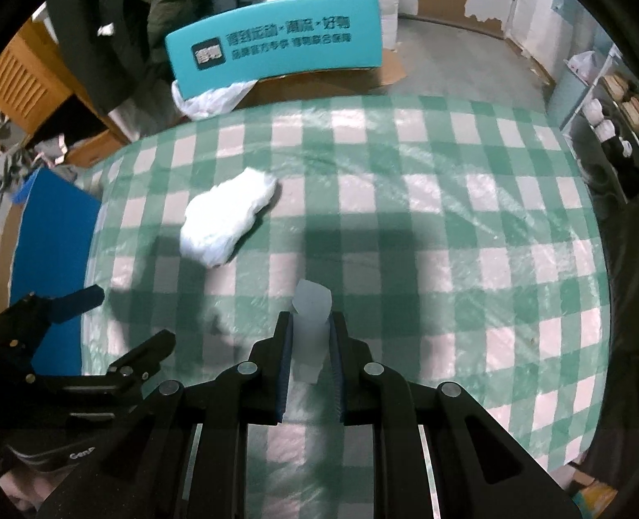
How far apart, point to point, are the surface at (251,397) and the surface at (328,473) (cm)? 15.2 cm
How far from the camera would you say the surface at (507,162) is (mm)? 190 mm
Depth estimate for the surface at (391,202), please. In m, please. 0.206 m
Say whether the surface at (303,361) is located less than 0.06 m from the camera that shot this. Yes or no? no
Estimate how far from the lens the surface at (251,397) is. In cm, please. 6.5 cm
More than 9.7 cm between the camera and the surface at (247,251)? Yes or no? yes
